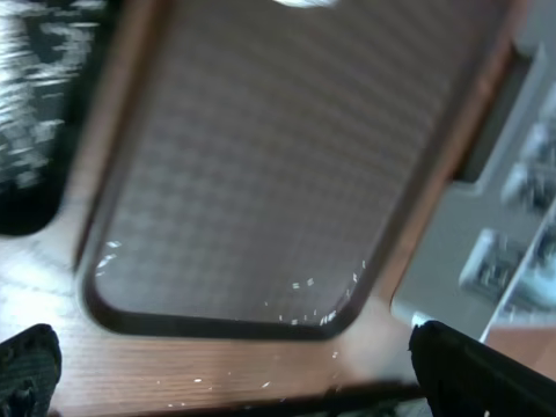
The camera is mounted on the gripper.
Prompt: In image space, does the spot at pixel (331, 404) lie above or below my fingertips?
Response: below

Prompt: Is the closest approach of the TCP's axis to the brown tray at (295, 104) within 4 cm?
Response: no

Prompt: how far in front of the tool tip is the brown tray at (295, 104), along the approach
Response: 22.4 cm

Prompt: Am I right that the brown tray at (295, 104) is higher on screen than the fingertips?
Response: yes

